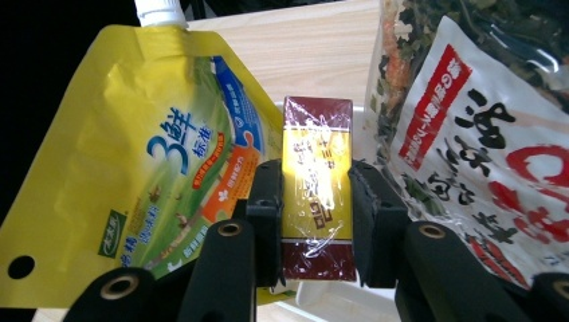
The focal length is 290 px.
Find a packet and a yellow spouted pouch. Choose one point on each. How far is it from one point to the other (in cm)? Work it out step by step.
Packet: at (317, 133), depth ≈ 11.5 cm
Yellow spouted pouch: at (164, 132), depth ≈ 12.9 cm
Gap in the image plane ≈ 6.6 cm
Depth gap = 12.9 − 11.5 = 1.4 cm
Straight-line distance = √(gap in the image plane² + depth gap²) = √(6.6² + 1.4²) = 6.7 cm
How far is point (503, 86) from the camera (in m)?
0.08
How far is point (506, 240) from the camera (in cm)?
11.8
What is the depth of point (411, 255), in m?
0.07
